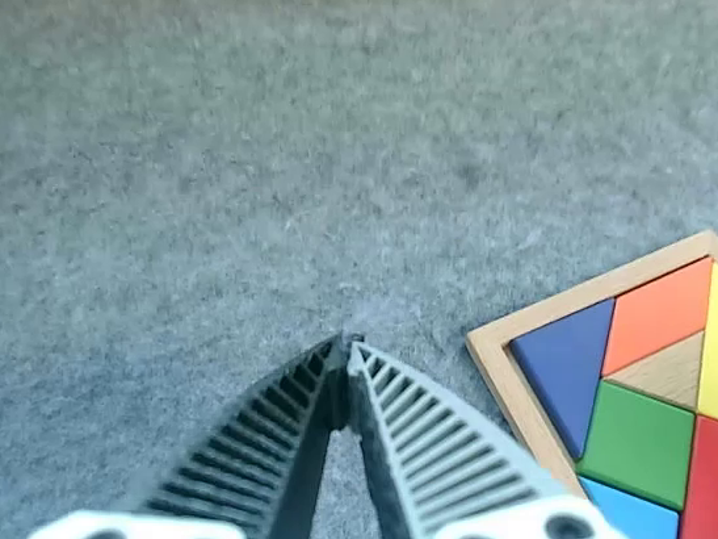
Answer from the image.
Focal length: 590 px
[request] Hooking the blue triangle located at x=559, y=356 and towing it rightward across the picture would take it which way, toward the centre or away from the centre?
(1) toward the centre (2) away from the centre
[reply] (2) away from the centre
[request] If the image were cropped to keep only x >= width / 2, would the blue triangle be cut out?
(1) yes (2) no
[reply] (2) no
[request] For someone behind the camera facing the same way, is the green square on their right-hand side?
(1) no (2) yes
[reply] (2) yes
